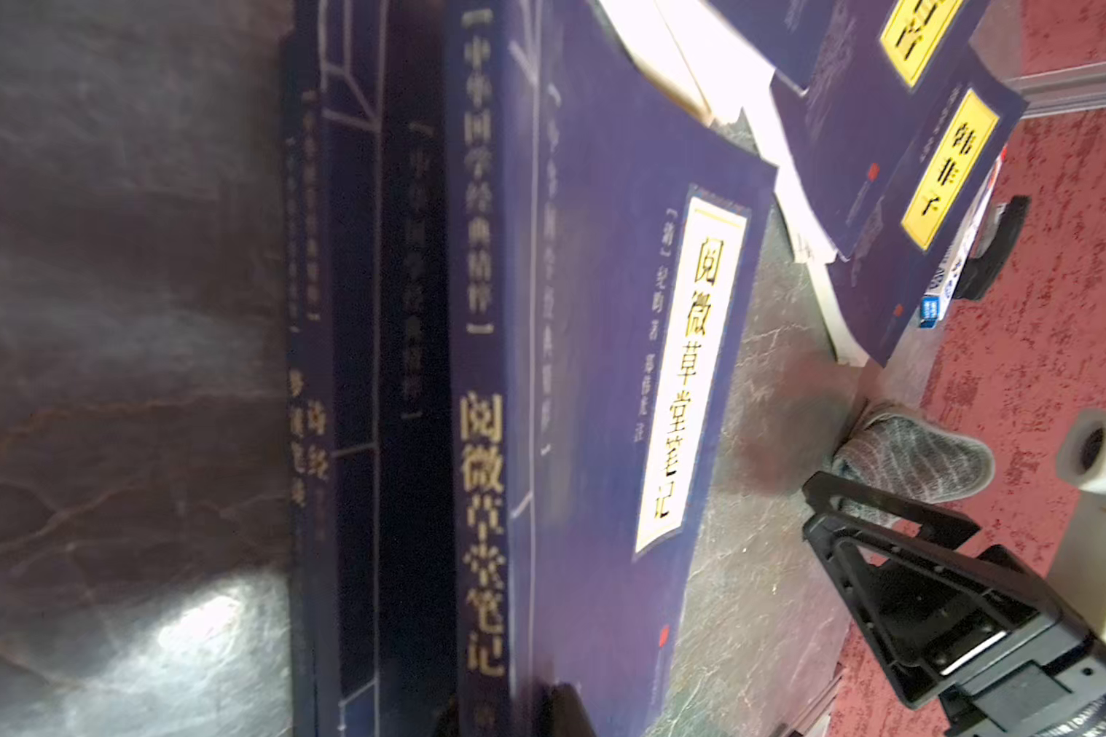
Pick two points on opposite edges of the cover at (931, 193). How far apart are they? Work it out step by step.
Actual size ≈ 18.7 cm
Endpoints: (847, 328), (1001, 83)
Apparent size = √((1001 − 847)² + (328 − 83)²) = 289 px
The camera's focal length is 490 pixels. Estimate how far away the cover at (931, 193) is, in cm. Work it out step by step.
Distance = focal length × actual size ÷ apparent size = 490 × 18.7 ÷ 289 = 31.7 cm
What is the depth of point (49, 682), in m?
0.085
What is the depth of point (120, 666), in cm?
9.2
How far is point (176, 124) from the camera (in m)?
0.079
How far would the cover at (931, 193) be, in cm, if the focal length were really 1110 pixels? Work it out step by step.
Distance = focal length × actual size ÷ apparent size = 1110 × 18.7 ÷ 289 = 71.8 cm
